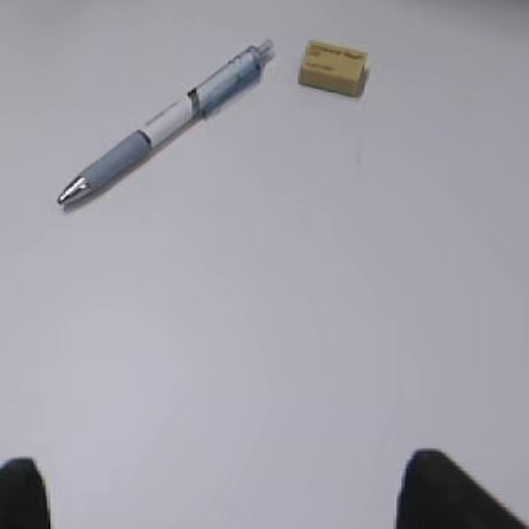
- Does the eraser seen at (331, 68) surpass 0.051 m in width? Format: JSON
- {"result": false}
